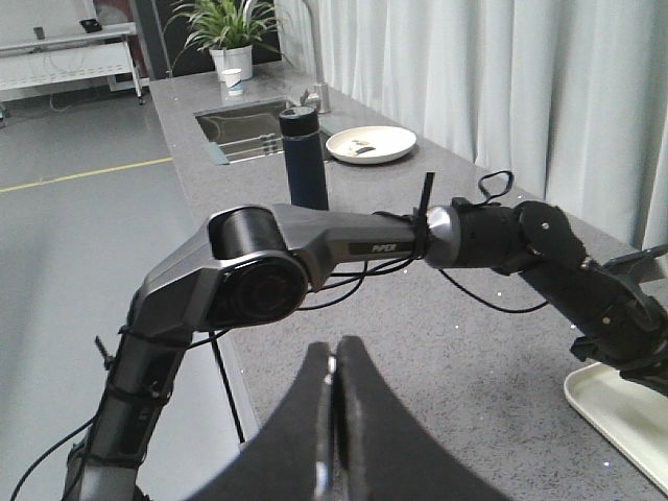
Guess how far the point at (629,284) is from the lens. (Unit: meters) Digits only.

0.465

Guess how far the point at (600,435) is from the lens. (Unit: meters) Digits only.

0.523

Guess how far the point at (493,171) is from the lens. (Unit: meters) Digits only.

1.134

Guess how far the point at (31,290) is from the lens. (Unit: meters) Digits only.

2.510

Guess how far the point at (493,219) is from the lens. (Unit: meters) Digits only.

0.442

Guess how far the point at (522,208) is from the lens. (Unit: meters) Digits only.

0.453

